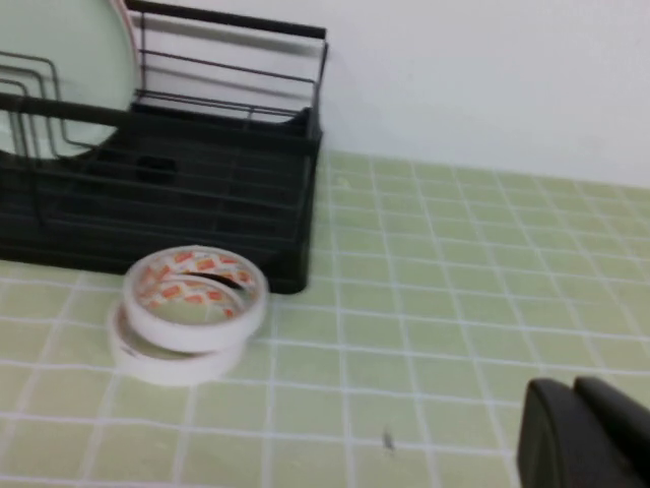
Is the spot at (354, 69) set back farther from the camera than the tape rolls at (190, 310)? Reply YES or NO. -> YES
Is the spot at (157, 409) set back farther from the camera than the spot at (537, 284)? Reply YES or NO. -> NO
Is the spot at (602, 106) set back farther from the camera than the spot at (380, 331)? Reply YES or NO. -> YES
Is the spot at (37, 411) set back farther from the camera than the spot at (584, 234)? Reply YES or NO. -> NO
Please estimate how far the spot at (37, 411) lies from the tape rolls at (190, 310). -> 121 millimetres
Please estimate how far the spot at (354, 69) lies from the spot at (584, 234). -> 302 millimetres
